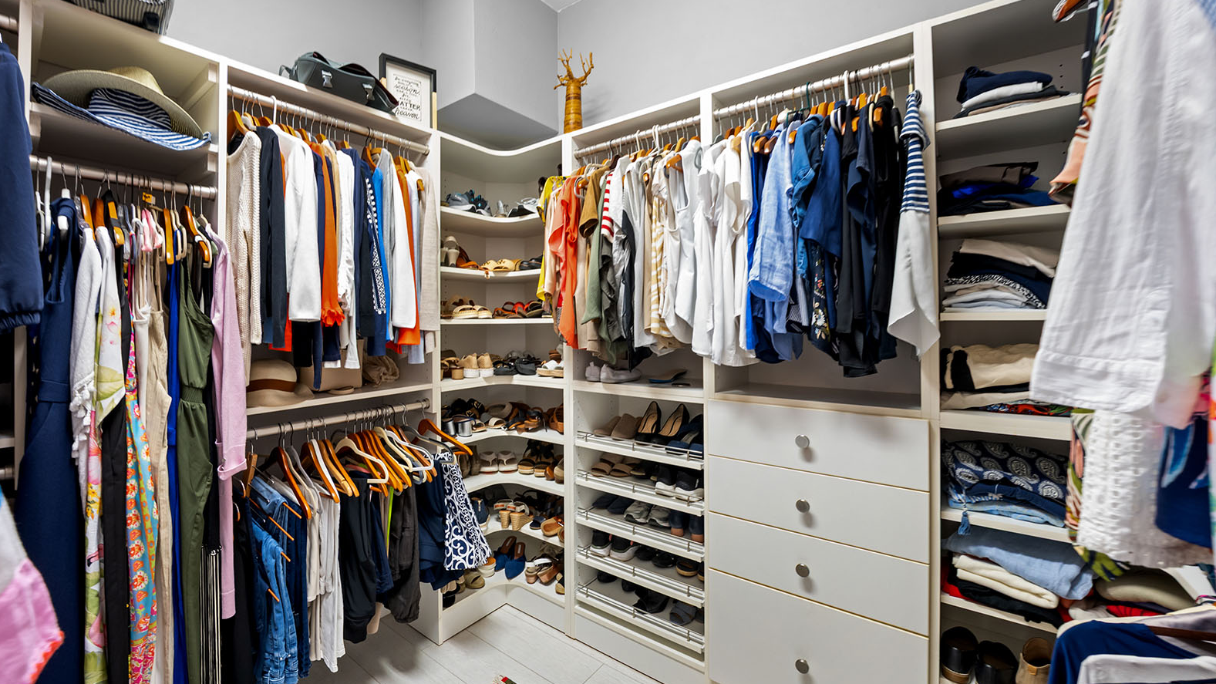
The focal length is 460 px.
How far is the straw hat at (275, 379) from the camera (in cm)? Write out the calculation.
Endpoints: (246, 391), (312, 392)
True span ≈ 22.8 cm
Span in the image = √((312 − 246)² + (392 − 391)²) = 66 px
Distance from the camera = focal length × true span / span in the image = 460 × 22.8 / 66 = 158.9 cm
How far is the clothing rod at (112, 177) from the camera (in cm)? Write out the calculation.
Endpoints: (29, 162), (218, 194)
True span ≈ 53.0 cm
Span in the image = √((218 − 29)² + (194 − 162)²) = 192 px
Distance from the camera = focal length × true span / span in the image = 460 × 53.0 / 192 = 127.0 cm
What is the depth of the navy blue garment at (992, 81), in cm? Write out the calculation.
Endpoints: (957, 95), (1052, 76)
True span ≈ 27.0 cm
Span in the image = √((1052 − 957)² + (95 − 76)²) = 97 px
Distance from the camera = focal length × true span / span in the image = 460 × 27.0 / 97 = 128.0 cm
